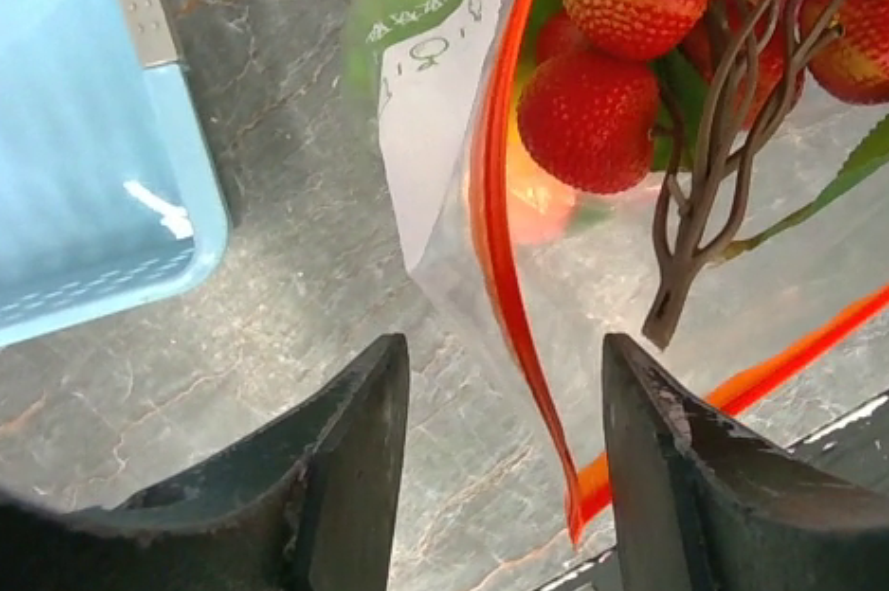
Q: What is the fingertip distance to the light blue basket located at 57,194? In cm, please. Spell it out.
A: twenty-two centimetres
